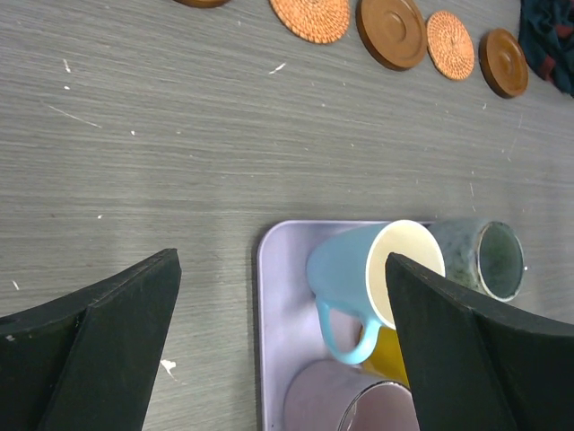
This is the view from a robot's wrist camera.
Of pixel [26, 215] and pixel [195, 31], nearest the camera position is pixel [26, 215].
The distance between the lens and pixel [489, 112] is 519 millimetres.
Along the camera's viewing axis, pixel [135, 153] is 283 millimetres out.
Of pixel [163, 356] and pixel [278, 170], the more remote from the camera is pixel [278, 170].
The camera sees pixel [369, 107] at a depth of 408 millimetres.
